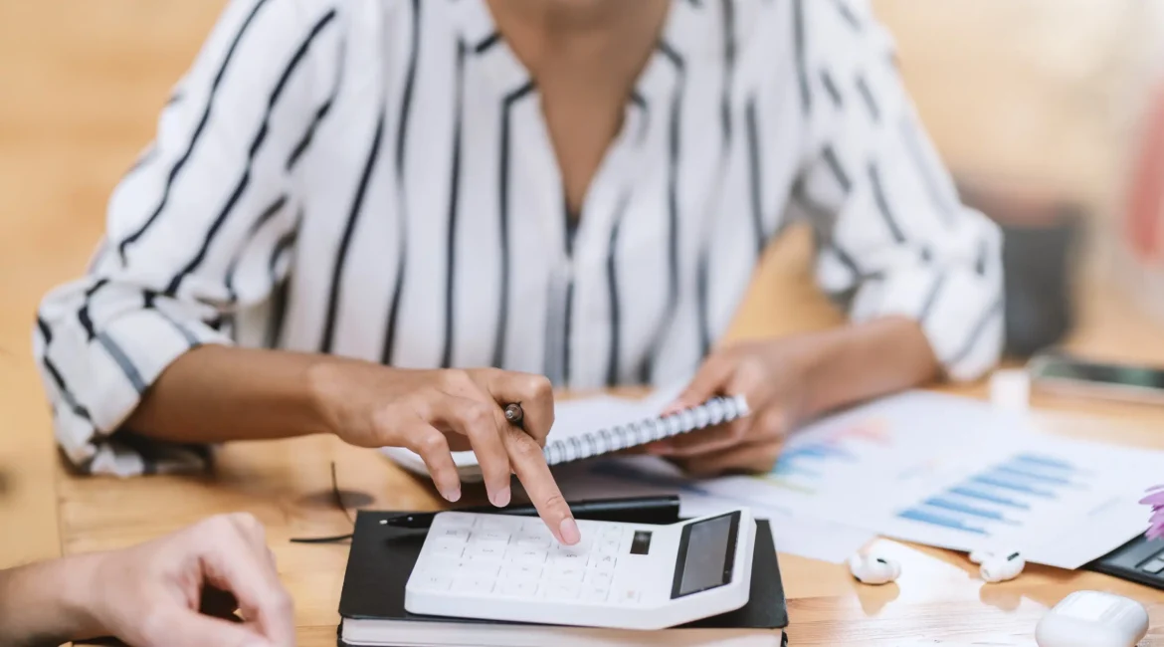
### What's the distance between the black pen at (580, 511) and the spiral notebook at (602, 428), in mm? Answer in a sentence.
The spiral notebook at (602, 428) lies at a distance from the black pen at (580, 511) of about 153 mm.

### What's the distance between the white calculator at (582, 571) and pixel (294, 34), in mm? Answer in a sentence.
Pixel (294, 34) lies at a distance from the white calculator at (582, 571) of about 438 mm.

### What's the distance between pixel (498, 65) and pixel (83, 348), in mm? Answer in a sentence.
Pixel (83, 348) lies at a distance from pixel (498, 65) of about 339 mm.

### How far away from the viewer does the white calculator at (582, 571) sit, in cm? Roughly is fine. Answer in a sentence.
Looking through the camera, the white calculator at (582, 571) is about 90 cm away.

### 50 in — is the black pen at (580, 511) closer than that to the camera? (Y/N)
Y

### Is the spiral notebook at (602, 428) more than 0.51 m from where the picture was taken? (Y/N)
Y

